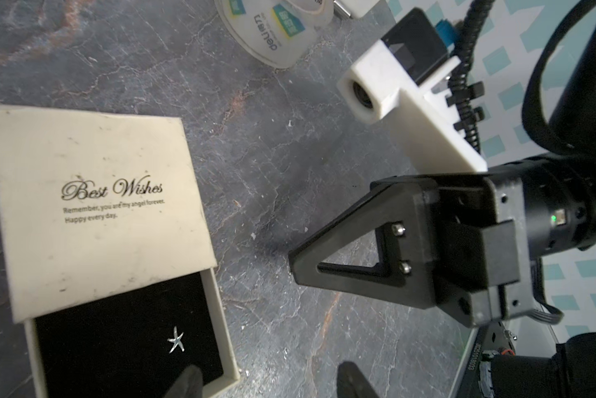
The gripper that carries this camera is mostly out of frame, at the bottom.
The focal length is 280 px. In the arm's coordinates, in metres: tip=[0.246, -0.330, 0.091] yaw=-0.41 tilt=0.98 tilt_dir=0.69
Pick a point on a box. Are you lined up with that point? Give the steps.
Box: at (109, 257)
Going straight down, the gripper lands at: (191, 366)
Error right in the picture ≈ -0.051 m
Error up in the picture ≈ 0.043 m
Picture right, in the arm's axes = (cos(yaw), sin(yaw)) = (cos(-0.41), sin(-0.41)) = (0.917, -0.399)
Picture up, in the arm's axes = (-sin(yaw), cos(yaw)) = (0.399, 0.917)
Move = error right · picture right + error up · picture up = -0.051 · (0.917, -0.399) + 0.043 · (0.399, 0.917) = (-0.030, 0.060) m
Goal = tip + move = (0.246, -0.330) + (-0.030, 0.060) = (0.216, -0.270) m
Length of the move = √((-0.030)² + 0.060²) = 0.067 m
Lined up (within 0.02 m)? 0.067 ≥ 0.02, so no
